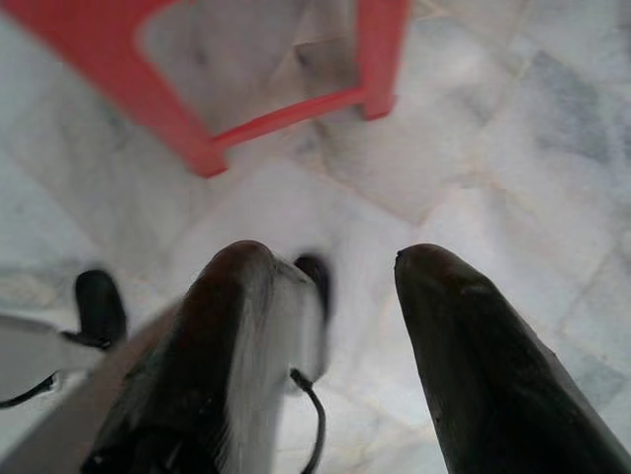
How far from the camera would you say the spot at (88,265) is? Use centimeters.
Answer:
About 65.8 cm.
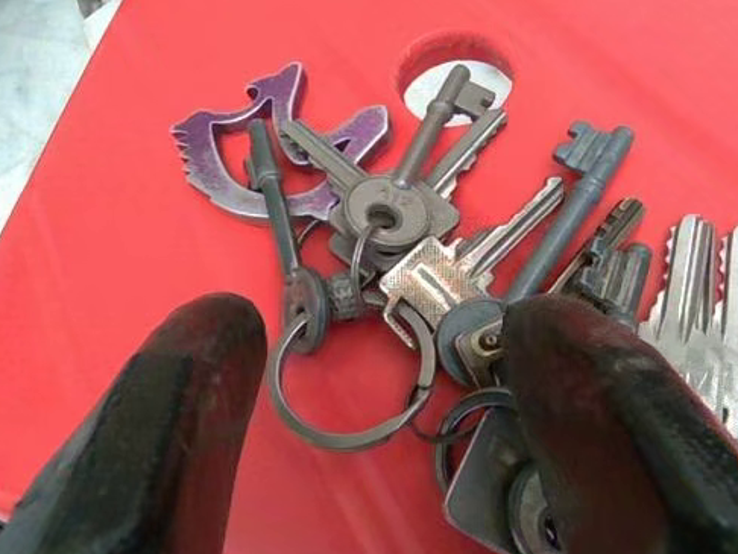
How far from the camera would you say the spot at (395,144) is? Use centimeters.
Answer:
About 16.0 cm.
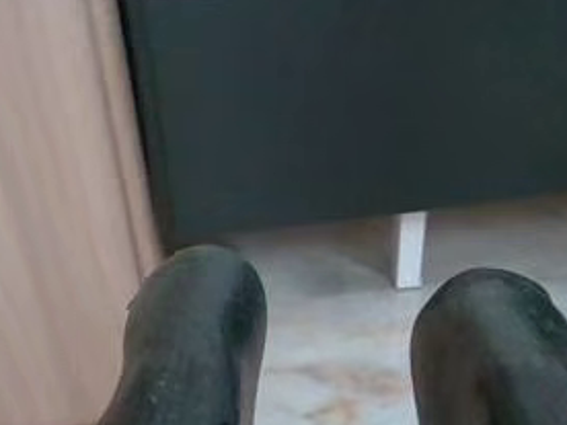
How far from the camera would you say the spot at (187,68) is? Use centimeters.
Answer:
About 90.3 cm.
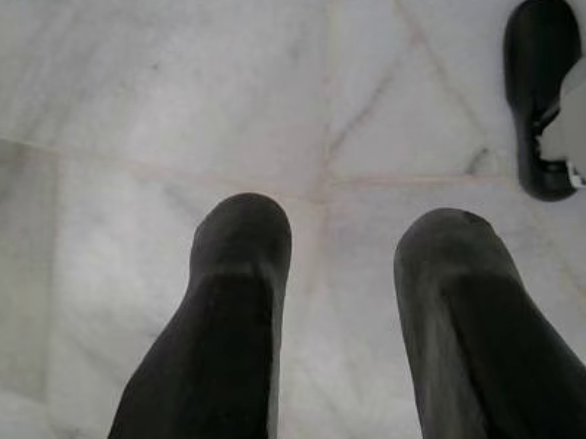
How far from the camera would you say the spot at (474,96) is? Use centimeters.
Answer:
About 58.4 cm.
